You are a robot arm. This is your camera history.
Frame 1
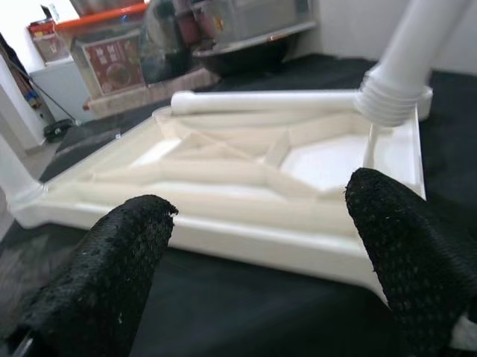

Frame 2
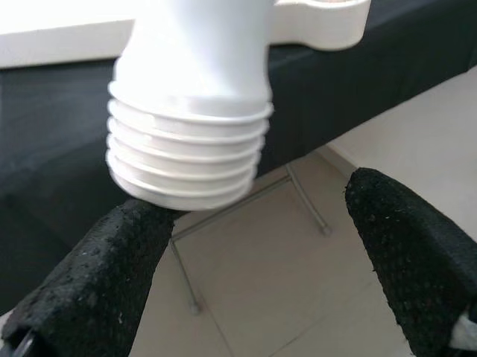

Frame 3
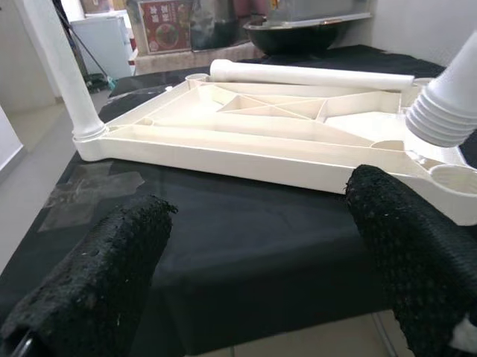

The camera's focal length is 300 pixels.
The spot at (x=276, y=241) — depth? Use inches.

10.9in.

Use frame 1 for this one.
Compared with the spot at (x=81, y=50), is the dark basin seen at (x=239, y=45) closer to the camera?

Yes.

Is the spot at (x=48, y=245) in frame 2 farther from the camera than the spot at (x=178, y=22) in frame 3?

No.

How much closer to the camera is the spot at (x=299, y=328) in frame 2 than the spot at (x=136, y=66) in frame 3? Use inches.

13.9in.

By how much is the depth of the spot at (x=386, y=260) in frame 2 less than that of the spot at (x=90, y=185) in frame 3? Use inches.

11.7in.

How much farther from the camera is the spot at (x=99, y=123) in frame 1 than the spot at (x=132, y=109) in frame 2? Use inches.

27.7in.

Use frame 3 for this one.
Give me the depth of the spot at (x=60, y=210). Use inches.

13.2in.

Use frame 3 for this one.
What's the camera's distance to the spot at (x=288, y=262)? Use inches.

10.5in.

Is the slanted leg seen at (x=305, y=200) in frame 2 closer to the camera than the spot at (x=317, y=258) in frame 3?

No.

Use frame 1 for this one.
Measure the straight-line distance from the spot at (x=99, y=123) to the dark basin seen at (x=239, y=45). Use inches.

17.1in.

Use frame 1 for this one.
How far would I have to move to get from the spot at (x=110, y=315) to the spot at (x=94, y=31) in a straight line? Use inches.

46.8in.

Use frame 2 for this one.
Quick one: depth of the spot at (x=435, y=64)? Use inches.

11.8in.

